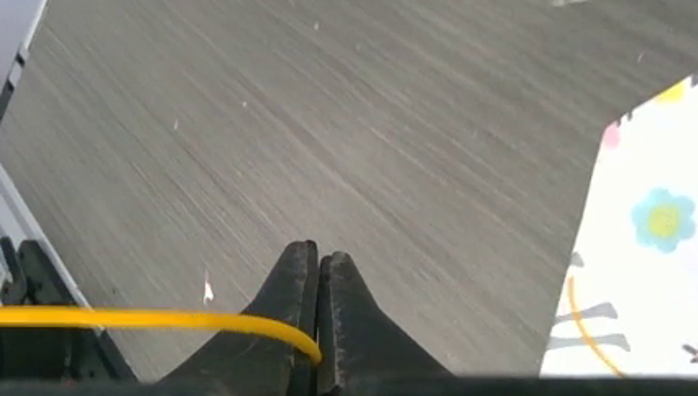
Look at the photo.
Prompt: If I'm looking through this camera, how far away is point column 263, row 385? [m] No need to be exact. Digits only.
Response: 0.08

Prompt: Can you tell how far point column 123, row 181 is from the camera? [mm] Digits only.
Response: 543

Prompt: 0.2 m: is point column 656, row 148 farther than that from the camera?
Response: Yes

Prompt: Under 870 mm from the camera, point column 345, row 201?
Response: Yes

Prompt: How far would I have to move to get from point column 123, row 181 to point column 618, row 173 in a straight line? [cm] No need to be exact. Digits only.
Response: 37

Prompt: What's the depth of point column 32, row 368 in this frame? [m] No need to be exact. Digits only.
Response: 0.53

